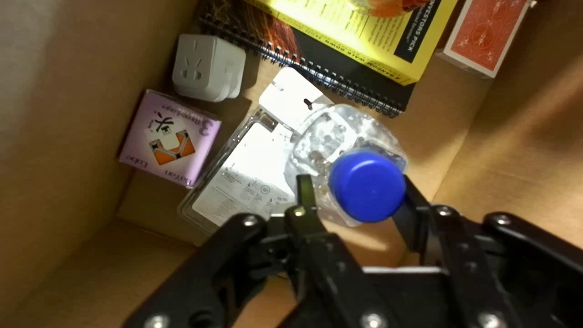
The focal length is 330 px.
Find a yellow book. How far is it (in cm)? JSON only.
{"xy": [389, 43], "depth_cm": 28.8}
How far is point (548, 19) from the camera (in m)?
0.315
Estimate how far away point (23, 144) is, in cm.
14.4
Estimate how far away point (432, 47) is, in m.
0.294
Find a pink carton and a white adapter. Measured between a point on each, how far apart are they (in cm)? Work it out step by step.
Pink carton: at (173, 130), depth ≈ 26.1 cm
White adapter: at (209, 63), depth ≈ 26.0 cm
Offset across the image ≈ 6.0 cm
Depth offset = 26.1 - 26.0 = 0.1 cm
Distance = sqrt(offset across the image^2 + depth offset^2) = sqrt(6.0^2 + 0.1^2) = 6.0 cm
